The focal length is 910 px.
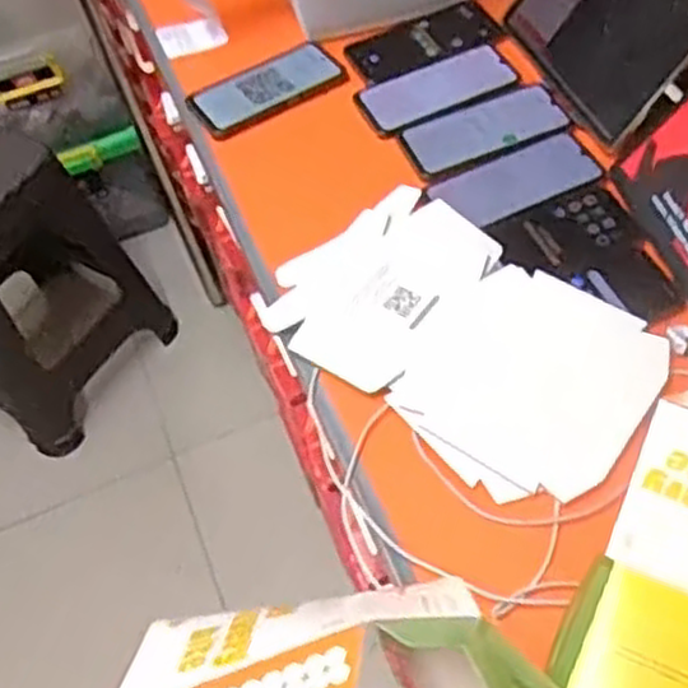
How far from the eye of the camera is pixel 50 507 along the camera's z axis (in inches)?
73.05

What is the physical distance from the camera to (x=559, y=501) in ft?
2.227

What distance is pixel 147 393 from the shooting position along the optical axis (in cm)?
190.0

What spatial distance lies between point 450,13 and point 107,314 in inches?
42.58

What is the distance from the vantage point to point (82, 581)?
5.951ft

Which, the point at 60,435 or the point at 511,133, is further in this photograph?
the point at 60,435

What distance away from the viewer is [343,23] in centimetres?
107.0

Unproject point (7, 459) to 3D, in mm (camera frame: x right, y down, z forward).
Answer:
(-667, 228, 1900)

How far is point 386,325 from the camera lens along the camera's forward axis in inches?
31.39

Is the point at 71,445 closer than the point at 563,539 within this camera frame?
No

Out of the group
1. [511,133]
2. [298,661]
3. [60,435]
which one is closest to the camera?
[298,661]

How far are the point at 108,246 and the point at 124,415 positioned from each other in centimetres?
34.1

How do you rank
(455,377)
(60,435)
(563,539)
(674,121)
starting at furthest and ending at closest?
(60,435), (674,121), (455,377), (563,539)

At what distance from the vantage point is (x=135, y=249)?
221.8 cm

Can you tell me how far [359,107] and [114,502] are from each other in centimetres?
112.1

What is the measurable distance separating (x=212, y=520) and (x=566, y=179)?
1.180 meters

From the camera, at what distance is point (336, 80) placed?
103.0cm

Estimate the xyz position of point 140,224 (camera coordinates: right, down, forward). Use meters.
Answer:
(-0.486, -0.289, 2.249)

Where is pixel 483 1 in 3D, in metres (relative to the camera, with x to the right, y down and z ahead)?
(0.172, -0.422, 1.102)

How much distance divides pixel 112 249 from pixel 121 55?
0.498m

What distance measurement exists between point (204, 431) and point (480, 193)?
1113mm

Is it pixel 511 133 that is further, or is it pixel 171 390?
pixel 171 390

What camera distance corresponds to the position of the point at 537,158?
35.77 inches
